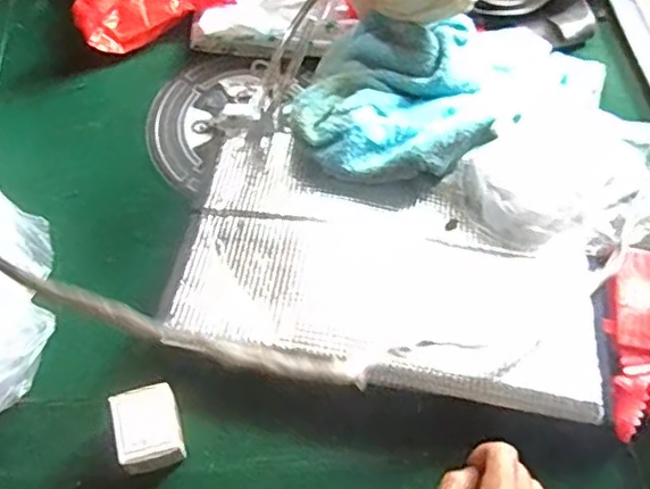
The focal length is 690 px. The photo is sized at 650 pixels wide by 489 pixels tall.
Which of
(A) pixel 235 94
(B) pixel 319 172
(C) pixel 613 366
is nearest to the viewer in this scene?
(C) pixel 613 366

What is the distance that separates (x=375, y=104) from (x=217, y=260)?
19.0 cm

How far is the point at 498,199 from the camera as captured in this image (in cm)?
57.2

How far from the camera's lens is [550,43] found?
0.703 metres

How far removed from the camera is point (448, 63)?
0.603m

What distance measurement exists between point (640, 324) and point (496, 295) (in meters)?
0.109

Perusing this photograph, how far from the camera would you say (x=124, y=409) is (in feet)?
1.610

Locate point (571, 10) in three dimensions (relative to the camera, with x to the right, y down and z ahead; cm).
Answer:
(24.9, -24.3, 72.9)

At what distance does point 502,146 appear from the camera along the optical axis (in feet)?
1.931

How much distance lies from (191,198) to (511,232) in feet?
0.907

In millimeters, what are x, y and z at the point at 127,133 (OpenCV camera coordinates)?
(-197, -111, 657)

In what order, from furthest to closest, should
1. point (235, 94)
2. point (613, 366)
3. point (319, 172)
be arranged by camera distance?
1. point (235, 94)
2. point (319, 172)
3. point (613, 366)

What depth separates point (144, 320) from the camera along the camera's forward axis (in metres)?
0.302

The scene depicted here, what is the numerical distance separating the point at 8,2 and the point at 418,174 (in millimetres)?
518

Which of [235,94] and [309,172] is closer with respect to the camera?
[309,172]

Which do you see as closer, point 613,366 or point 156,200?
point 613,366

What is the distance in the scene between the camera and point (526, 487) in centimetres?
47.7

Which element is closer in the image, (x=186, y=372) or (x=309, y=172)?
(x=186, y=372)

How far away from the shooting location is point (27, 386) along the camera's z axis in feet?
1.631

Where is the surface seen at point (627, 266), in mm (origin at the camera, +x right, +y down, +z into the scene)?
(239, 15, 592)

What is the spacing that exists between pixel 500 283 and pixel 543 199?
0.247ft

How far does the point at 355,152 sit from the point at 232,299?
0.160m

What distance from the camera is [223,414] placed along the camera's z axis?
1.783ft
